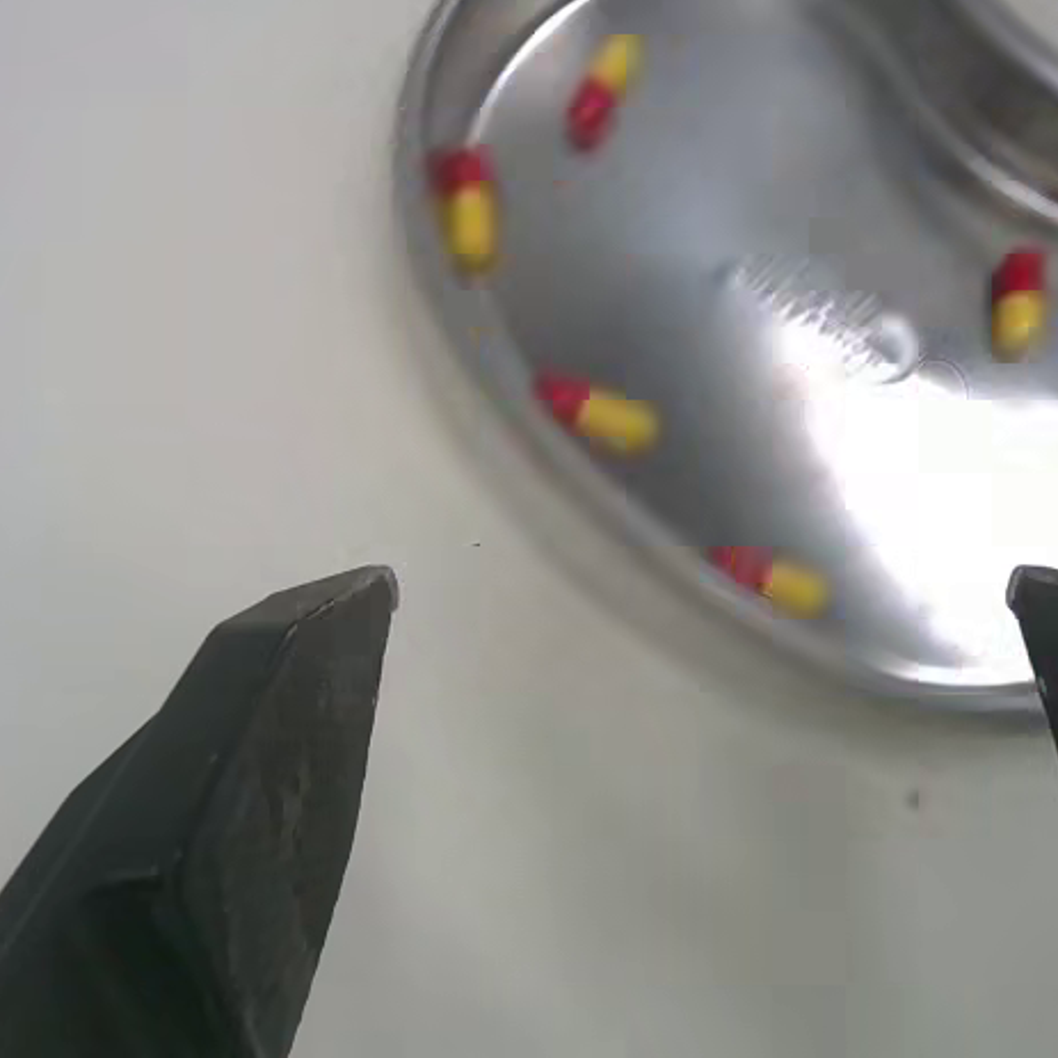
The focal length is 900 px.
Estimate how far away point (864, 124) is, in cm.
17.0
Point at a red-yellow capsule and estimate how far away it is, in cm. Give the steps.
Location: (787, 583)
Endpoints: (713, 548), (828, 605)
Size in the image = √((828 - 713)² + (605 - 548)²) = 128 px
Real size ≈ 2.2 cm
Depth = focal length · real size / size in the image = 900 · 2.2 / 128 = 15.5 cm
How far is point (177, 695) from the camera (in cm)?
6.7
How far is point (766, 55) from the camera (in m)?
0.175
